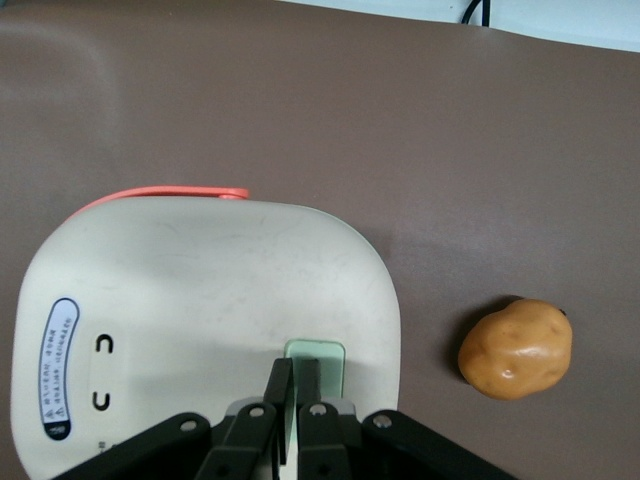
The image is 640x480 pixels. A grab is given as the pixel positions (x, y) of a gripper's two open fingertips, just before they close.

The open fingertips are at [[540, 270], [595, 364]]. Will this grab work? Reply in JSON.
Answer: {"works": false, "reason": "slips"}

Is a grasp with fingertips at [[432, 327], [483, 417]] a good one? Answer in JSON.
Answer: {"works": false, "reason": "slips"}

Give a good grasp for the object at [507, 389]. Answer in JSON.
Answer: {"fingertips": [[489, 301], [536, 394]]}

